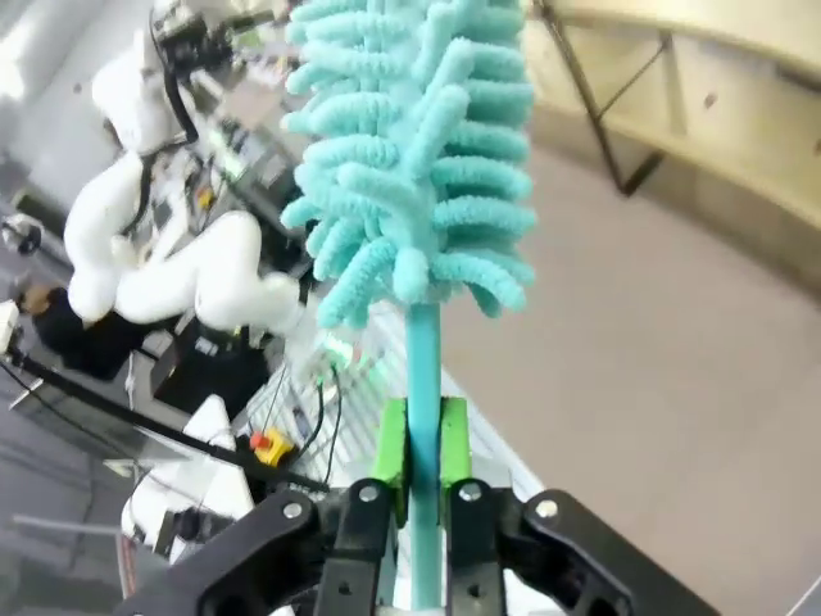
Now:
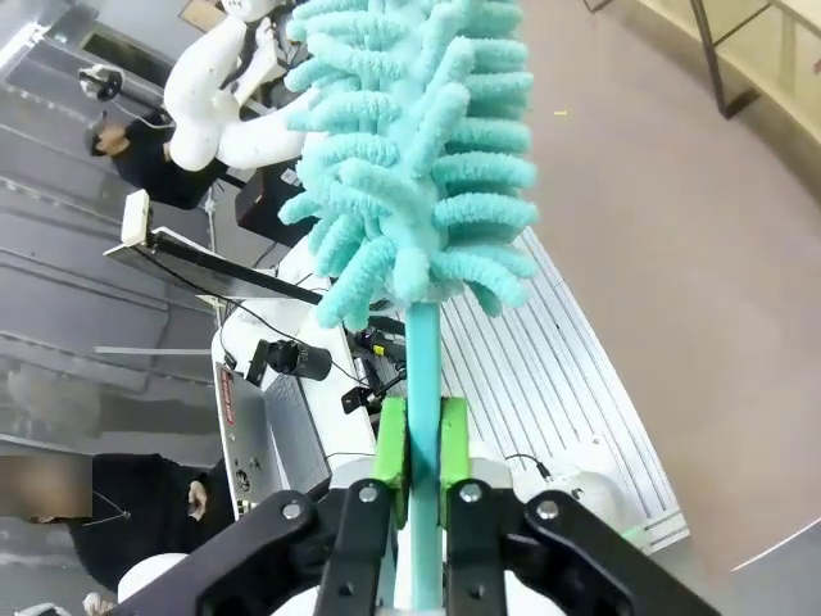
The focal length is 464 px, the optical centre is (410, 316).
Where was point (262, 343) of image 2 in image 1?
[168, 513]
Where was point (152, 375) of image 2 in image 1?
[77, 552]
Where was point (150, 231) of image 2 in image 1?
[17, 347]
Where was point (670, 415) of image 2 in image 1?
[627, 521]
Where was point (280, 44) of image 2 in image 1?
[193, 209]
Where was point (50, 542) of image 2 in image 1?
out of view
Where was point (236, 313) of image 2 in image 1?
[144, 482]
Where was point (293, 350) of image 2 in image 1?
[196, 516]
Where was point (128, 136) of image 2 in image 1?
[50, 299]
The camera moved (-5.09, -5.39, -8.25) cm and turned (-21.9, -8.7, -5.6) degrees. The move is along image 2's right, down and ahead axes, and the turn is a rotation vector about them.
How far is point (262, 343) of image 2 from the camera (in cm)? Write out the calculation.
Same point in image 1: (168, 513)
Lens distortion: too large to triangulate
Estimated depth ≈ 124.2 cm
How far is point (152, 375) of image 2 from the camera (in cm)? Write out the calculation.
Same point in image 1: (77, 552)
Lens distortion: too large to triangulate
Estimated depth ≈ 273.9 cm
